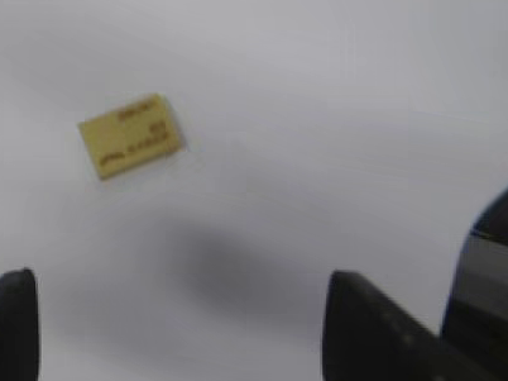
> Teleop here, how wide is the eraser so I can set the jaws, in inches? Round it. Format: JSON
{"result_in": 1}
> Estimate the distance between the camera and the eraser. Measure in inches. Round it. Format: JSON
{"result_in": 9}
